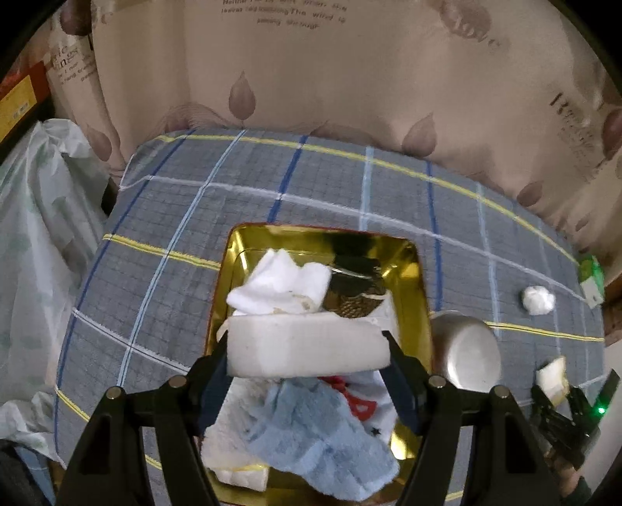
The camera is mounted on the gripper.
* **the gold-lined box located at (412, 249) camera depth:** 0.213 m
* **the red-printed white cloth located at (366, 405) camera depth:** 0.155 m
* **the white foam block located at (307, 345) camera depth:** 0.097 m
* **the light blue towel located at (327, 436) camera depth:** 0.126 m
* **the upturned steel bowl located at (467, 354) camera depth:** 0.174 m
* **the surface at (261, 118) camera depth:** 0.329 m
